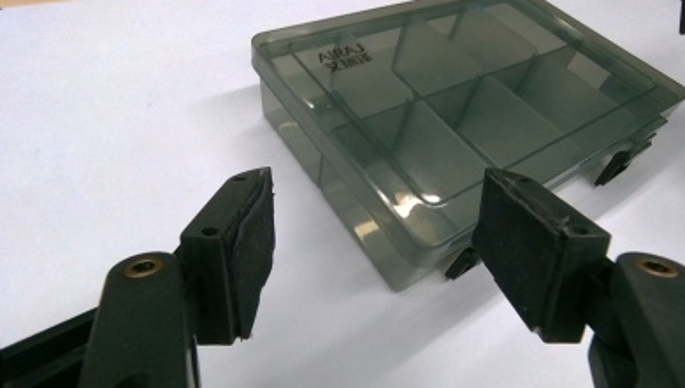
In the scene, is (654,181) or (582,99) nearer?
(582,99)

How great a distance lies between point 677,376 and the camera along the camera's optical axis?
0.144 ft

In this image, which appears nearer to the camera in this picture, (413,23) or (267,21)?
(413,23)

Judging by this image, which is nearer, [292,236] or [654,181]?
[292,236]

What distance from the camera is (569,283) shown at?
0.224 feet

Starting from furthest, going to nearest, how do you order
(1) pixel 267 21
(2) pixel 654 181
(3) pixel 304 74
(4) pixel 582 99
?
(1) pixel 267 21 → (2) pixel 654 181 → (4) pixel 582 99 → (3) pixel 304 74

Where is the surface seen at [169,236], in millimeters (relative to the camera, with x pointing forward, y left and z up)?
(167, 75, -18)

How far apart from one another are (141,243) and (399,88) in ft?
0.437

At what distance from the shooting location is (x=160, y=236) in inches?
6.55

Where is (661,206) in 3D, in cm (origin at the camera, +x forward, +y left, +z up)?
(21.5, -18.6, -0.7)

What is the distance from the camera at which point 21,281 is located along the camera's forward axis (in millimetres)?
148

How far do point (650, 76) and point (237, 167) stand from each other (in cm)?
23.4

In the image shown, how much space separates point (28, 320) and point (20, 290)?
0.045 ft

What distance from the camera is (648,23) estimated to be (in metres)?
0.365

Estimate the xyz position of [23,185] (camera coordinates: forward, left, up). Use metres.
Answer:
(0.173, 0.142, 0.004)

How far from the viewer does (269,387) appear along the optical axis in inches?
5.35

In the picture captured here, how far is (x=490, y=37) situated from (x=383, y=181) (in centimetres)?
15.3

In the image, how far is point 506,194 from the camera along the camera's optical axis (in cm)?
8.5

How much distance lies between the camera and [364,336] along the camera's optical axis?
151 millimetres

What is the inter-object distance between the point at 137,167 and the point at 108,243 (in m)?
0.042

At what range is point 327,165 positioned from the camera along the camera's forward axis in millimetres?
170

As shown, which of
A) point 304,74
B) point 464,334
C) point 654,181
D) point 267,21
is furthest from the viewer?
point 267,21

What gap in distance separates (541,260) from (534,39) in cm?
23.0
